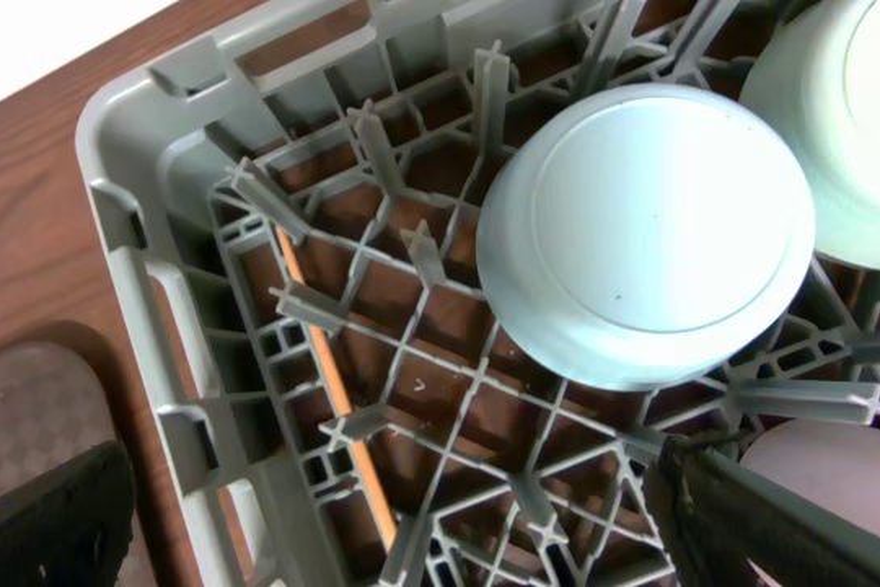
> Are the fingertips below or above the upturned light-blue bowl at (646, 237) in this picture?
below
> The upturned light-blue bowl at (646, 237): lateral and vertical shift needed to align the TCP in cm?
8.7 centimetres right, 1.5 centimetres up
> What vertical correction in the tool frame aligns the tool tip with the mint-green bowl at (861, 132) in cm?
4.7 centimetres up
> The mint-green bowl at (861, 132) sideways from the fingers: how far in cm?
15.7 centimetres right
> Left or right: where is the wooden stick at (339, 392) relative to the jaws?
left
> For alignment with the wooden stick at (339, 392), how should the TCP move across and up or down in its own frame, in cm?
2.2 centimetres left, 7.9 centimetres down
